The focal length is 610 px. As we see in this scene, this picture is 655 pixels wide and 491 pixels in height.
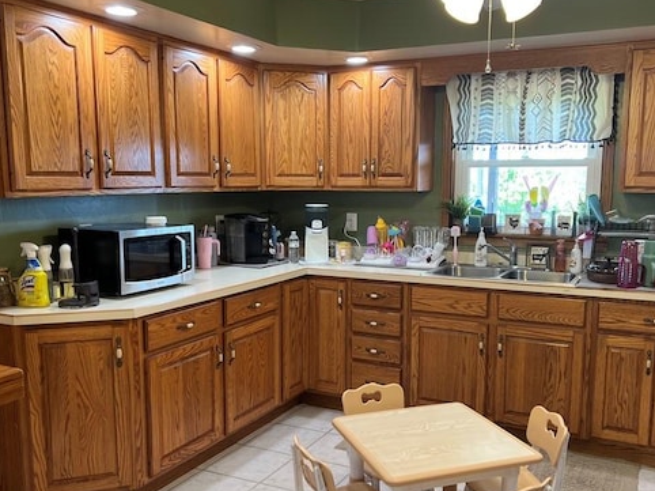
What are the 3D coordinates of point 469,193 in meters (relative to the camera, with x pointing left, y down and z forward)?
(-0.93, -0.34, 4.01)

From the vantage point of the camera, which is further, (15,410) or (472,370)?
(472,370)

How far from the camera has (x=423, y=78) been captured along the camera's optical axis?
12.5 ft

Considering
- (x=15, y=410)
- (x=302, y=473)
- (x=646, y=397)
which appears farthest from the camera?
(x=646, y=397)

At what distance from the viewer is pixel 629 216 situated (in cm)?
352

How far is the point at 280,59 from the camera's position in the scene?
3.87m

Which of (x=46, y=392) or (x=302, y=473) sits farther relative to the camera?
(x=46, y=392)

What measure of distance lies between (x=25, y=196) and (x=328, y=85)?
208 cm

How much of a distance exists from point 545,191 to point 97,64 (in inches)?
103

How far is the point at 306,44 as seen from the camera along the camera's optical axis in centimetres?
360

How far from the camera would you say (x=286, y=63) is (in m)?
3.96

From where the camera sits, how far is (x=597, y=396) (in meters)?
3.12

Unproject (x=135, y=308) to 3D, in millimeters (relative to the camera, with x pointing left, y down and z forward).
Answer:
(819, 268, 2622)

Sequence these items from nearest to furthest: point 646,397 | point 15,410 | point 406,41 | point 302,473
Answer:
point 302,473 < point 15,410 < point 646,397 < point 406,41

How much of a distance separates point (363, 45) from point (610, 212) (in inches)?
69.0

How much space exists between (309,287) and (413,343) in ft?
2.45

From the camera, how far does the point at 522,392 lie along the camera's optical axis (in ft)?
10.8

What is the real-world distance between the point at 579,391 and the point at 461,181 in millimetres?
1530

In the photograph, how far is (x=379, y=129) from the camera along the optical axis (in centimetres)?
389

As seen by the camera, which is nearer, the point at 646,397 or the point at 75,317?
the point at 75,317

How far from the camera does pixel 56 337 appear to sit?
8.26 feet

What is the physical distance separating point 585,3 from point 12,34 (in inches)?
105

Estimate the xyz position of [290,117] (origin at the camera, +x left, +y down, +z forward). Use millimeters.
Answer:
(239, -821, 3978)
